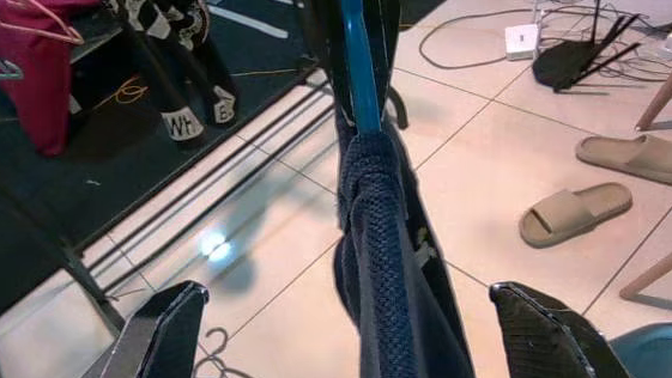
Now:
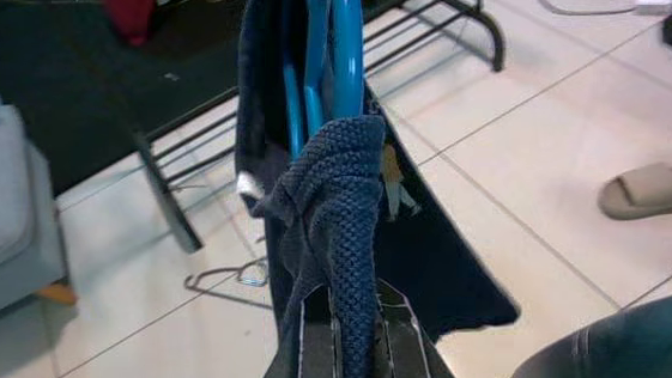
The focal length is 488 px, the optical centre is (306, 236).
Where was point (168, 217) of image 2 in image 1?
[111, 328]
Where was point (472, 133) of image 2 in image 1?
hidden
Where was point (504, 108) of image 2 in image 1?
[417, 161]
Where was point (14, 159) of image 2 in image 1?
out of view
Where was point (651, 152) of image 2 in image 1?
[553, 180]
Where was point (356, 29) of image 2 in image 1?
moved
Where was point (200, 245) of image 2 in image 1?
hidden
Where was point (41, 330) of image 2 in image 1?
out of view
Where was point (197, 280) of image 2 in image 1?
out of view
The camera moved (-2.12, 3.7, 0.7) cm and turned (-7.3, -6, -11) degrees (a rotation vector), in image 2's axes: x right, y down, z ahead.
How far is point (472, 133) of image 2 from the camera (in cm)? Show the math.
Same point in image 1: hidden, so can't triangulate
Depth ~ 119.1 cm
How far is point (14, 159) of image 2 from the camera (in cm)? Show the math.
Same point in image 1: out of view, so can't triangulate
Depth ~ 105.5 cm
